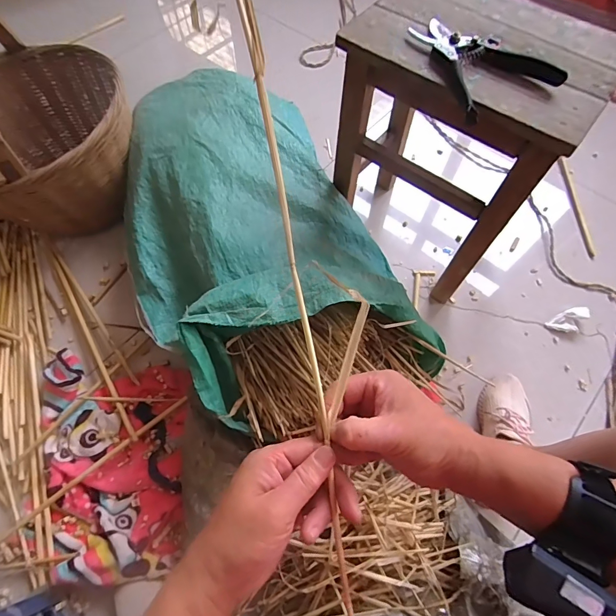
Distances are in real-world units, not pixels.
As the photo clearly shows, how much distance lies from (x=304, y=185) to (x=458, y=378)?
1.643 ft

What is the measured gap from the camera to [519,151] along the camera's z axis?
50.3cm

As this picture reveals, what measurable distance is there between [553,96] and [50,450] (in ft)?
3.195

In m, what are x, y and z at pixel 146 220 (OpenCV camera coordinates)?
(-0.312, -0.169, 0.736)

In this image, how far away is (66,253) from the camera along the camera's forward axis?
90.7 cm

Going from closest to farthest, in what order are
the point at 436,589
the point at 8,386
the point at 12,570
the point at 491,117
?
the point at 491,117 → the point at 436,589 → the point at 12,570 → the point at 8,386

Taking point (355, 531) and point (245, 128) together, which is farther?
point (245, 128)

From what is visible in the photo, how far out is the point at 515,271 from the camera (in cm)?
89.2

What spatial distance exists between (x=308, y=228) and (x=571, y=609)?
1.996 feet

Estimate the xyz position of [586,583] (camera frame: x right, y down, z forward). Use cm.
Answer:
(17.2, 17.0, 23.5)

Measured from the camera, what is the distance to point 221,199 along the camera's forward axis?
680 mm

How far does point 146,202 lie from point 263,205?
0.774ft

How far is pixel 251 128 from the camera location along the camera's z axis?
792 millimetres

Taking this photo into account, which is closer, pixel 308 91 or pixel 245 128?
pixel 245 128

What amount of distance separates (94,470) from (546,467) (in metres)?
0.717

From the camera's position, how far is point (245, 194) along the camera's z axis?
694 mm

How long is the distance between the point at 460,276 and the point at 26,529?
907 millimetres

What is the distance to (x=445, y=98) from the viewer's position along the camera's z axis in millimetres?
510

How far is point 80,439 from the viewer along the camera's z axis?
705mm

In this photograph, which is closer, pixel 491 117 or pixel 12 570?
pixel 491 117

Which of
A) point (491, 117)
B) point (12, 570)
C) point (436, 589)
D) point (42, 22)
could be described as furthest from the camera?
point (42, 22)

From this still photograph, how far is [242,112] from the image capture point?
2.623 ft

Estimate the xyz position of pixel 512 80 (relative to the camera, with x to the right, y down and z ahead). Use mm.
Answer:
(265, -294, 492)
